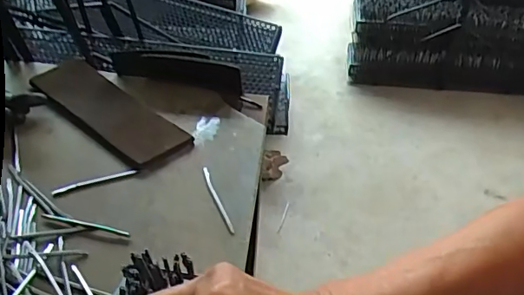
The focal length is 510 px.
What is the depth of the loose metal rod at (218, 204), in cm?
59.8
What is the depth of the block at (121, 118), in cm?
70.7
